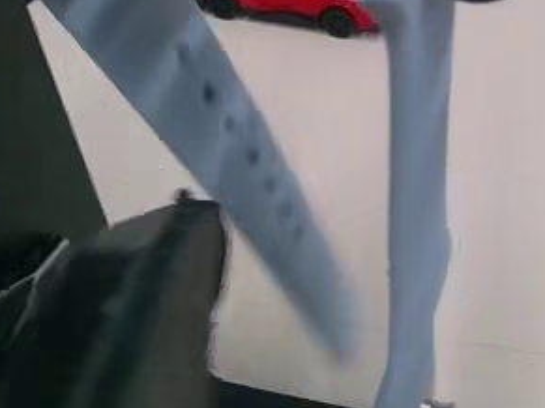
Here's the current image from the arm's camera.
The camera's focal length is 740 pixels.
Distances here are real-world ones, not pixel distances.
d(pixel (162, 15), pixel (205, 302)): 4 cm
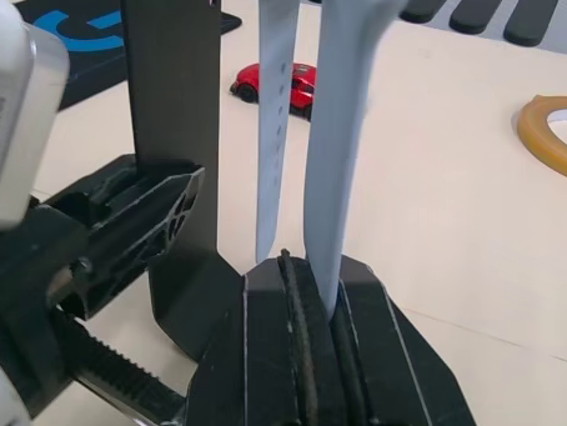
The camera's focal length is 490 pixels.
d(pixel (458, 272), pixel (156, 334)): 17 cm
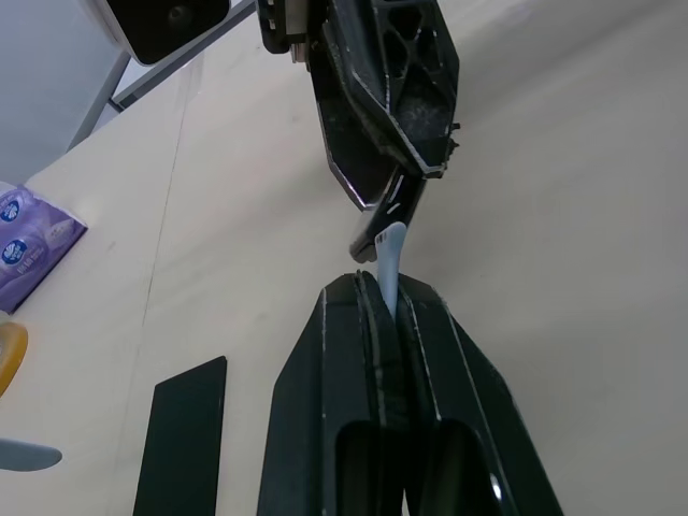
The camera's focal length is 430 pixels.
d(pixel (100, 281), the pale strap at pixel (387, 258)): 37 cm
